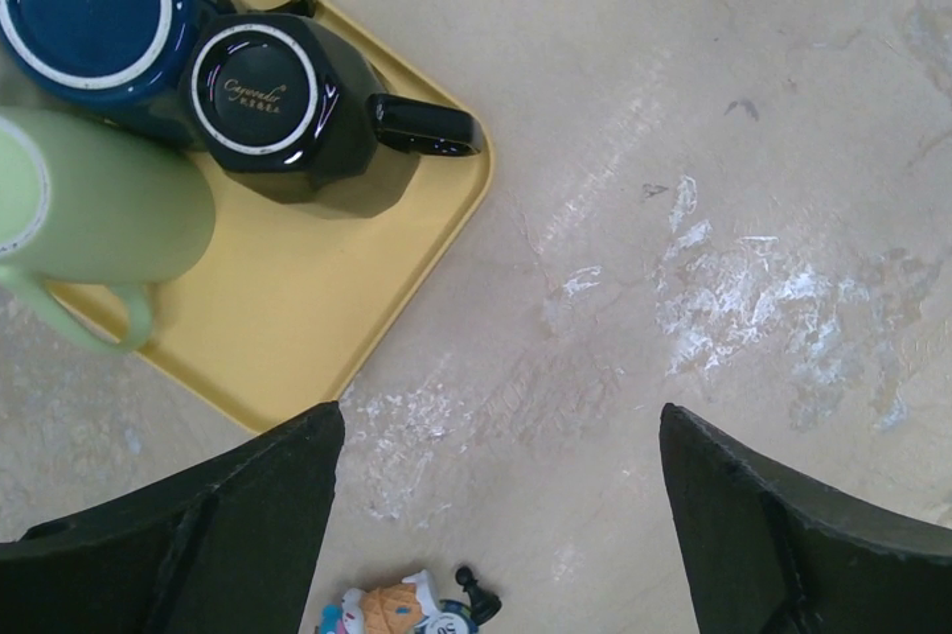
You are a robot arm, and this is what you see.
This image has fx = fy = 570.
Q1. An arrow drawn on the photo from the green mug @ (87, 205) to the glossy black ceramic mug @ (310, 132) points which way horizontally, left or right?
a: left b: right
A1. b

Q2. If I poke the left side of the glossy black ceramic mug @ (310, 132), as seen in the image, does it move closer to the green mug @ (87, 205)?
a: yes b: no
A2. b

Q3. Is the yellow tray @ (278, 313) less or more of a hazard to an arm working on the right side of the view than to one on the left?
a: less b: more
A3. a

